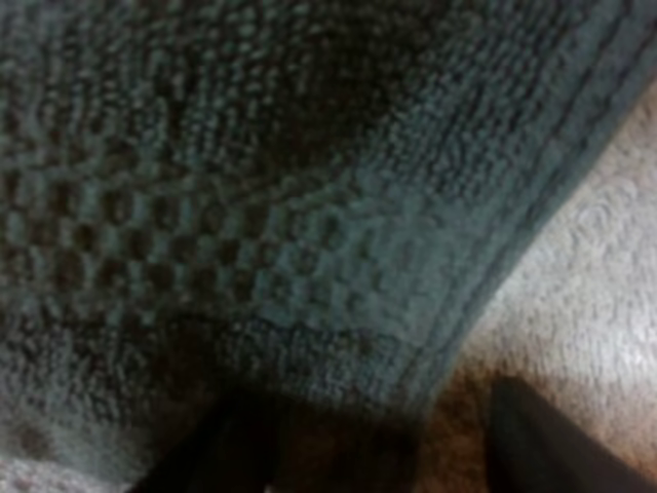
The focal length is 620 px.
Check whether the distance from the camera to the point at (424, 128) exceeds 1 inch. Yes
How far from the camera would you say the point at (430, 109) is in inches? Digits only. 4
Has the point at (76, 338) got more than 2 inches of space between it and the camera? Yes
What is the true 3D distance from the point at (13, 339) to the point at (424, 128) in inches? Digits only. 3
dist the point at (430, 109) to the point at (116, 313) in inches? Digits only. 2
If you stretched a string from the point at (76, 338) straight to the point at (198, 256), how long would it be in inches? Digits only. 1
